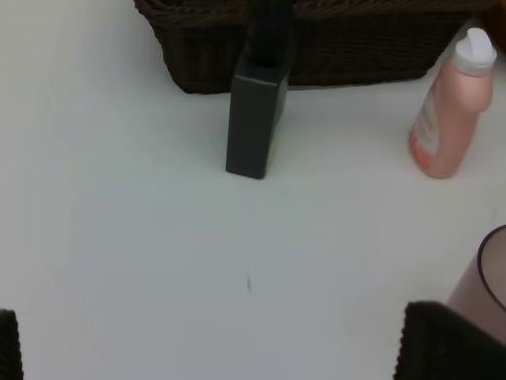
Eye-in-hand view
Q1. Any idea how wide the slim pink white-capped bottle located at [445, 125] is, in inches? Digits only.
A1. 1.7

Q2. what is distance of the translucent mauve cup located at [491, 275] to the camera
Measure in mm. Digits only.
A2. 344

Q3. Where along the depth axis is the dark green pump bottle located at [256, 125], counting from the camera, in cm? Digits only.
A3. 43.6

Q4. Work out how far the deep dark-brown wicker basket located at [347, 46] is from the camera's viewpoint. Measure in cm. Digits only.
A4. 51.1

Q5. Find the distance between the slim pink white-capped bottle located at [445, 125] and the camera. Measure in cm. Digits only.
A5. 45.2

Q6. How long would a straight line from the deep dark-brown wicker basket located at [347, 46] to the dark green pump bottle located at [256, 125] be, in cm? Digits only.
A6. 13.4

